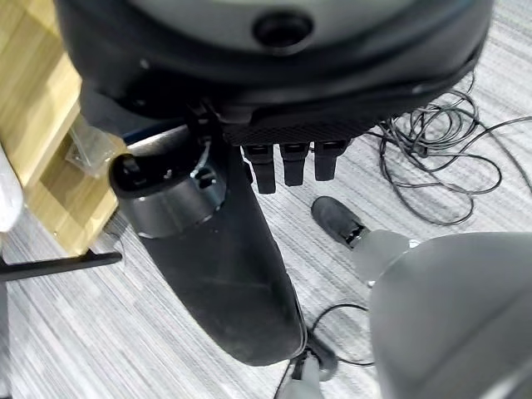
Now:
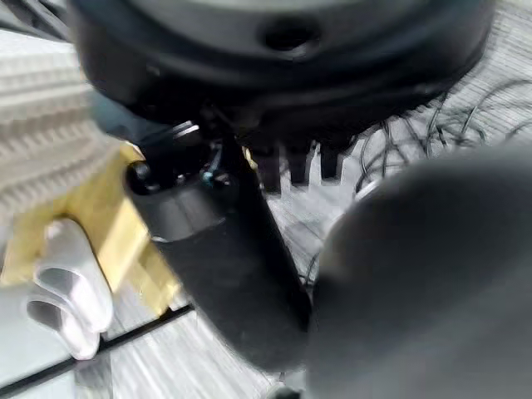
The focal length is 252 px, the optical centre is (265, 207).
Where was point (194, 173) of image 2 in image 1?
moved
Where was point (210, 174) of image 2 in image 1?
moved
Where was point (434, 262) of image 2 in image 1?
out of view
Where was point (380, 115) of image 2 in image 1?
on the gripper
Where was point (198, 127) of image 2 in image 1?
moved
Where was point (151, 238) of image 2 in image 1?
on the gripper
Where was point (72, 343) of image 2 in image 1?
out of view
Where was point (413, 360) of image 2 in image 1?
out of view
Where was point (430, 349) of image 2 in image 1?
out of view
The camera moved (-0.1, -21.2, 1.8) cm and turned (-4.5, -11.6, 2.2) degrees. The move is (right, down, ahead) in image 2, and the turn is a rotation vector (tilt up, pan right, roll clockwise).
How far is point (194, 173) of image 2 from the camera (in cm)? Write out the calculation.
In image 1: it moved, so can't triangulate
Estimated depth ≈ 6.7 cm
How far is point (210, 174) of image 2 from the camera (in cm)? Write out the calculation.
In image 1: it moved, so can't triangulate
Estimated depth ≈ 6.7 cm
